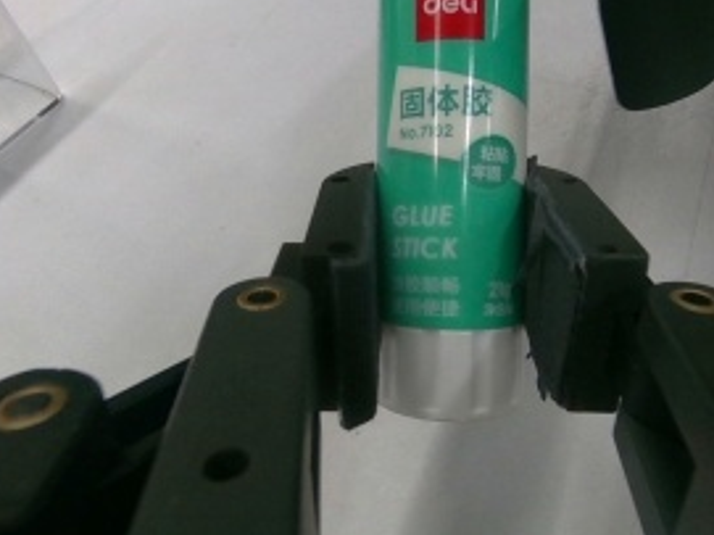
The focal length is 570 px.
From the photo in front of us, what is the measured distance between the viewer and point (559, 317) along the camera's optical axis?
7.6cm

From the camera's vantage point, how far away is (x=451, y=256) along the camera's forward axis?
0.262ft

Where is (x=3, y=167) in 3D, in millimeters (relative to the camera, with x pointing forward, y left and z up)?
(232, 135, 39)

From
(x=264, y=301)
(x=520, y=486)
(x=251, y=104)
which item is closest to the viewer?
(x=264, y=301)

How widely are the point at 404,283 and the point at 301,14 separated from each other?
0.744ft

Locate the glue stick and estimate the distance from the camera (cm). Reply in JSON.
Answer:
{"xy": [451, 112], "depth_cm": 7.9}

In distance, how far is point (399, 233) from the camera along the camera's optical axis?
84 mm

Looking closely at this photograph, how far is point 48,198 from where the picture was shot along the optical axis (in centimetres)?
21.9

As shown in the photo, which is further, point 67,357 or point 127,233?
point 127,233

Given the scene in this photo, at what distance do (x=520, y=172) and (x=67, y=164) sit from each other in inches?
7.85

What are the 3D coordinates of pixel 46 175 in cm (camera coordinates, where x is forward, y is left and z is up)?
(22.7, 11.7, 3.5)

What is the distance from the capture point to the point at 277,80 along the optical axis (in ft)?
0.802

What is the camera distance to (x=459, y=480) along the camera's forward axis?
0.461 feet

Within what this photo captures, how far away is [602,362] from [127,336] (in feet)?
0.478

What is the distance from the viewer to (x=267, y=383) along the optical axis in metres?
0.061

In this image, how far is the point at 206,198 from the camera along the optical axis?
0.209m

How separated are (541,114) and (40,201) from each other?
0.188 meters

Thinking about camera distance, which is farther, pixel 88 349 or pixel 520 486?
pixel 88 349
